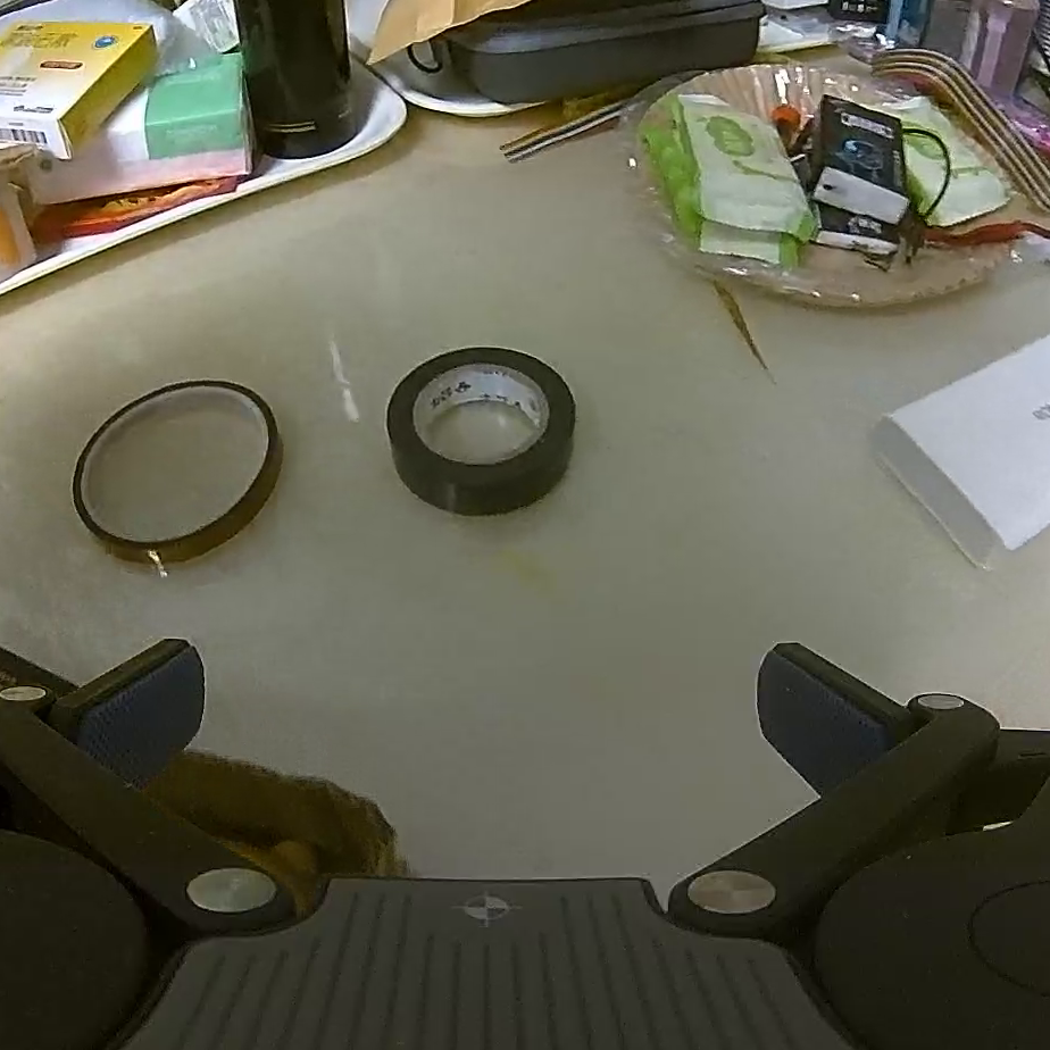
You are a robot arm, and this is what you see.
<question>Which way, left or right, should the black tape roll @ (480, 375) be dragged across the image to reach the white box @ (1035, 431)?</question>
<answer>right</answer>
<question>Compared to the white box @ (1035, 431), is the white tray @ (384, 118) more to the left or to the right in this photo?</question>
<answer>left</answer>
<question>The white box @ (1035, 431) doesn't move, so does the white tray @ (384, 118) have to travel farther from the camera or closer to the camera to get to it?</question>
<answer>closer</answer>
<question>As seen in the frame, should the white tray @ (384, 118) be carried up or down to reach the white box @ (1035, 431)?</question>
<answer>down</answer>
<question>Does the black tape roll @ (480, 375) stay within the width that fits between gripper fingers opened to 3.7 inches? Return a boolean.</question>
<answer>True</answer>
